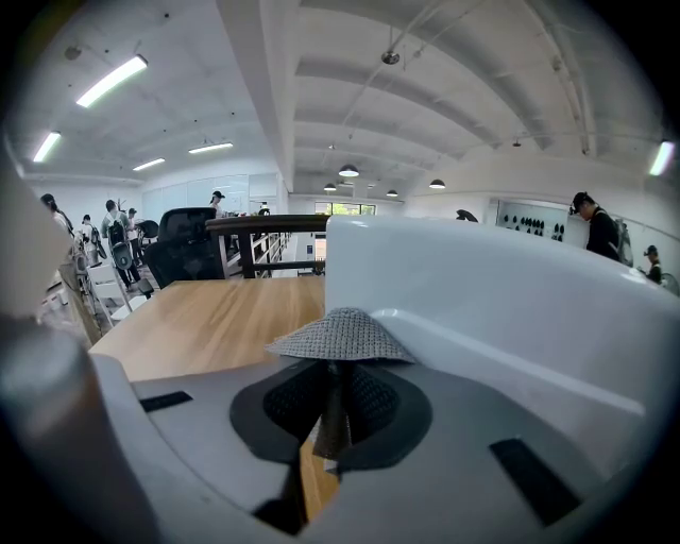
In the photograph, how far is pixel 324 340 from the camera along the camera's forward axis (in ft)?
0.31

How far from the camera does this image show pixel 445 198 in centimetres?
492.9

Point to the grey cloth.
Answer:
(338,334)

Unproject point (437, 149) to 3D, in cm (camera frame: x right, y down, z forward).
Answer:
(309.1, -384.8, 390.2)

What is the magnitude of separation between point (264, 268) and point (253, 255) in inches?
3.27

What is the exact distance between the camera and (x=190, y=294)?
18.82 inches

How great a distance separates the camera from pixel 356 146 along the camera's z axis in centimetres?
422.7

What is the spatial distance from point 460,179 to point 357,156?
357.2 cm

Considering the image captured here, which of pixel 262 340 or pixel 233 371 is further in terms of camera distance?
pixel 262 340

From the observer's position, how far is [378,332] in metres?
0.10

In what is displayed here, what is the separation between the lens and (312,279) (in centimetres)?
67.3

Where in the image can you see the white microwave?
[500,282]

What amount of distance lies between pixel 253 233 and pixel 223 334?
502 mm

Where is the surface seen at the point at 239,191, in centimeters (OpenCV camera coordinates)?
(-316.9, -253.1, 435.9)

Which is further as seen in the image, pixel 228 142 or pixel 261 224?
pixel 228 142

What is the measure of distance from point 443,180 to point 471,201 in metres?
1.37

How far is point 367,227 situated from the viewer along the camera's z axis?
0.09m

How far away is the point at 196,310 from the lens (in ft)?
1.29

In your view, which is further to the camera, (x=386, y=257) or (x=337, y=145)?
(x=337, y=145)
